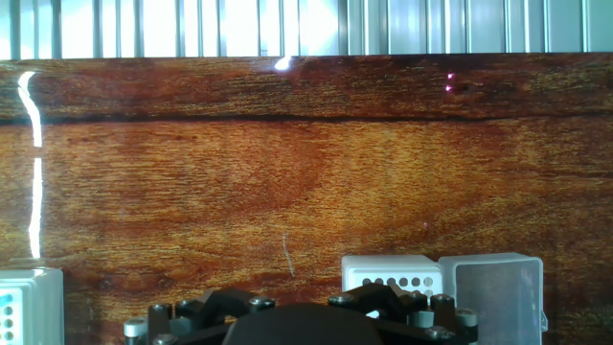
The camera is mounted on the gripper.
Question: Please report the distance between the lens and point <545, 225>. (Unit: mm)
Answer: 432

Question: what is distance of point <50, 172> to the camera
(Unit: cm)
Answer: 42.2

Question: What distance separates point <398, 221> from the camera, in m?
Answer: 0.429

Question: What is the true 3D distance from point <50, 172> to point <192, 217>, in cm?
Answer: 14.3

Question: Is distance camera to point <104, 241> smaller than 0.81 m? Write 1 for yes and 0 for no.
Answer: 1

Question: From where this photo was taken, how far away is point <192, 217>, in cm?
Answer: 42.5

